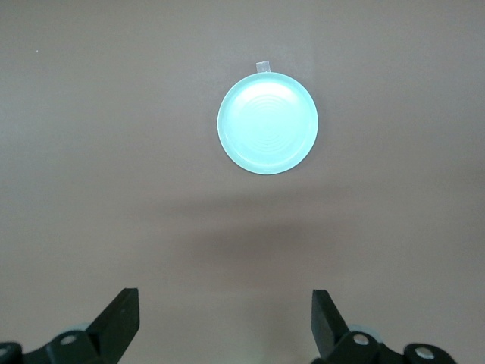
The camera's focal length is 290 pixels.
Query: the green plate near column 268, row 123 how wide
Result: About 18.7 cm across.
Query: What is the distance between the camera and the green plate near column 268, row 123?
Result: The green plate near column 268, row 123 sits about 54.9 cm away.
